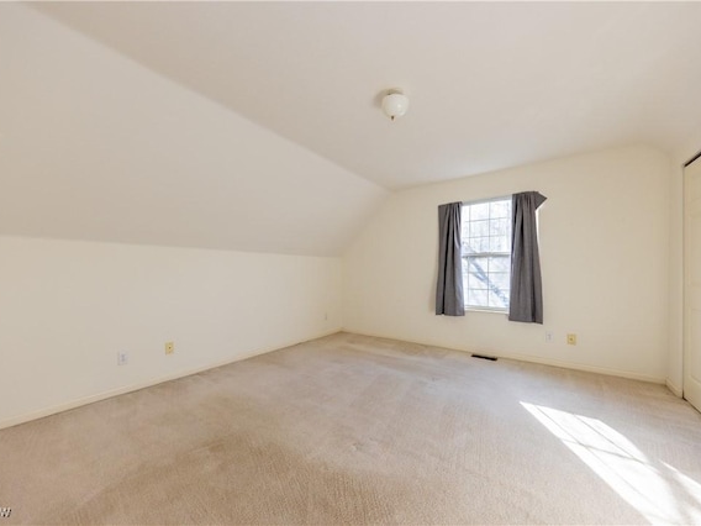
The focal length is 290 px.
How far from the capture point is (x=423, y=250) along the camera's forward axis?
4193 mm

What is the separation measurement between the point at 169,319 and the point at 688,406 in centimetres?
438

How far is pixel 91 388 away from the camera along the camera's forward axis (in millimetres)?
2253

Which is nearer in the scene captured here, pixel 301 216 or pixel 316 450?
pixel 316 450

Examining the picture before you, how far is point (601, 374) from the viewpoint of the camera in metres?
3.04

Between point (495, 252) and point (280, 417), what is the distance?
3.10 metres

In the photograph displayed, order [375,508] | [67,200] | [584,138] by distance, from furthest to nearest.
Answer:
[584,138], [67,200], [375,508]

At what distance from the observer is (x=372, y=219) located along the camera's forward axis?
4659 mm

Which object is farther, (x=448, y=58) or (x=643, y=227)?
(x=643, y=227)

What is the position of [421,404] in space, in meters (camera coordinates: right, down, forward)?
(0.55, 1.12, 2.35)

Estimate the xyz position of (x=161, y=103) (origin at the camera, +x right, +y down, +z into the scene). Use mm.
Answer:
(-1226, -1030, 1828)

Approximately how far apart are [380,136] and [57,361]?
3.13 meters

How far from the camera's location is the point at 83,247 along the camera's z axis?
2246mm

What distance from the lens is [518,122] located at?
2430 mm

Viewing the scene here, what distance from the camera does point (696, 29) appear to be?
150cm

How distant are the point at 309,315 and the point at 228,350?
1.39 meters

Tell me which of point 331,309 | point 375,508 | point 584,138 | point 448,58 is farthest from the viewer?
point 331,309

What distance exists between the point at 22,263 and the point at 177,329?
1240 millimetres

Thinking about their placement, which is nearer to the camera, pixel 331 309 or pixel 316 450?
pixel 316 450

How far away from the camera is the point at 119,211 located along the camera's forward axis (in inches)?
88.2

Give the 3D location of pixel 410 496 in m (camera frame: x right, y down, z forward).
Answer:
(0.27, 1.09, 1.39)

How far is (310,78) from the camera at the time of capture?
1.80 meters

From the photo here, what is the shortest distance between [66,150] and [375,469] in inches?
104
